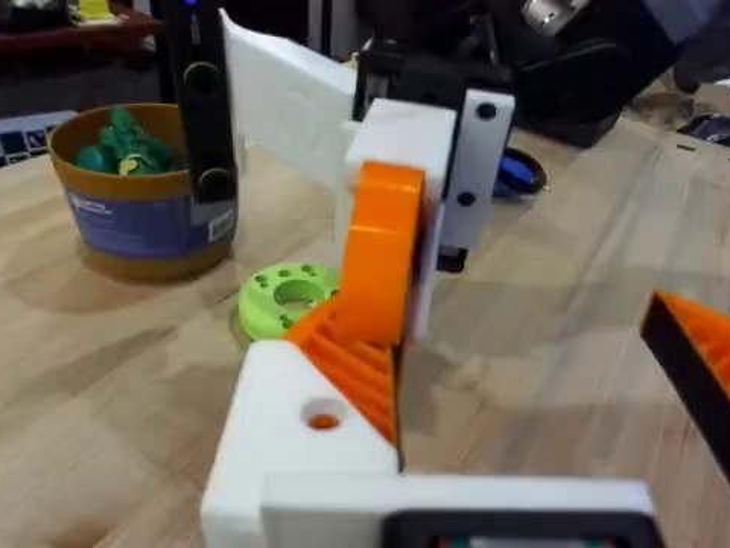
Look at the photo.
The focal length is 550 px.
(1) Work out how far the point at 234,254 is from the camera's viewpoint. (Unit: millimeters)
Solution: 490 mm.
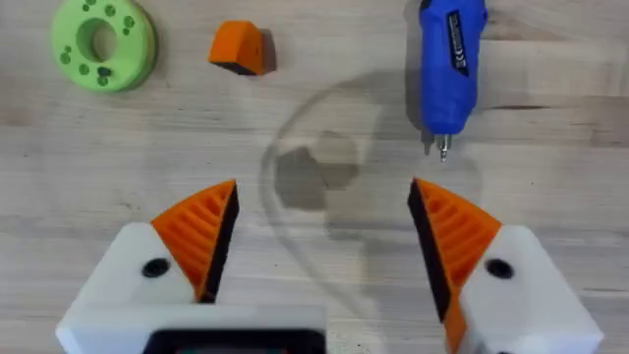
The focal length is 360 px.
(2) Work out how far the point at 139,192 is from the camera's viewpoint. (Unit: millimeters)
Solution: 360 mm.
